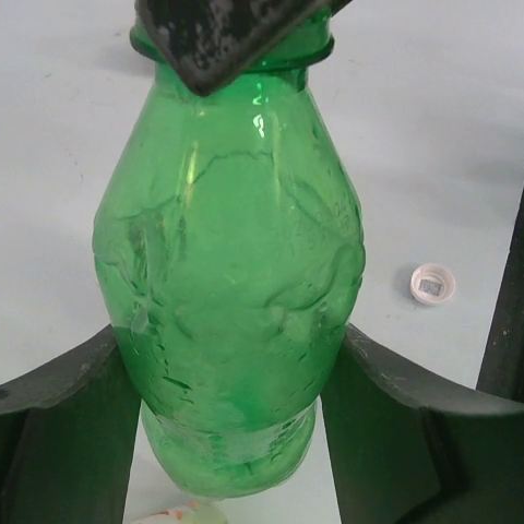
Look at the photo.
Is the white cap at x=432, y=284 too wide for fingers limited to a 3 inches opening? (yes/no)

no

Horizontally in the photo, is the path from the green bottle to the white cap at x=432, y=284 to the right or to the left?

right

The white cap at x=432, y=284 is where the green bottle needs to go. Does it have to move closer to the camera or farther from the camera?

farther

